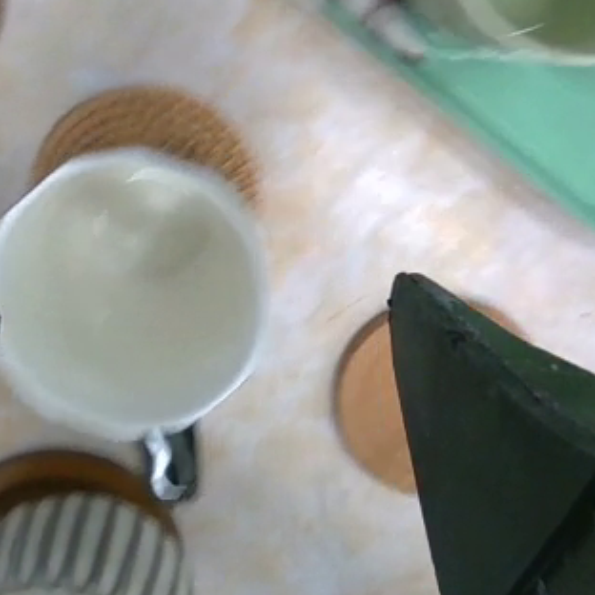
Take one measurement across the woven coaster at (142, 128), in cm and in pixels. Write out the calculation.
Real size ≈ 8.2 cm
Edges: (52, 129), (246, 148)
Size in pixels = sqrt((246 - 52)^2 + (148 - 129)^2) = 195 px
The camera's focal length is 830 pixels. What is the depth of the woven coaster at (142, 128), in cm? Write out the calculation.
Distance = focal length * real size / size in pixels = 830 * 8.2 / 195 = 34.9 cm
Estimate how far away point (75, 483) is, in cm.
36.0
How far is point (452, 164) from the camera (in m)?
0.346
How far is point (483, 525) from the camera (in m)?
0.103
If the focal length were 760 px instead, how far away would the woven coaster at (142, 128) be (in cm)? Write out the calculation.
Distance = focal length * real size / size in pixels = 760 * 8.2 / 195 = 32.0 cm
